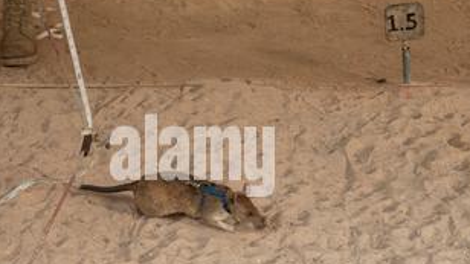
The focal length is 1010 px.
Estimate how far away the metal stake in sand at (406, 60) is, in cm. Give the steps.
Opposite edges: (405, 42), (407, 84)
Actual span ~ 20.5 cm
Apparent span = sqrt((407 - 405)**2 + (84 - 42)**2) = 42 px
Distance from the camera = focal length * actual span / apparent span = 1010 * 20.5 / 42 = 493.0 cm
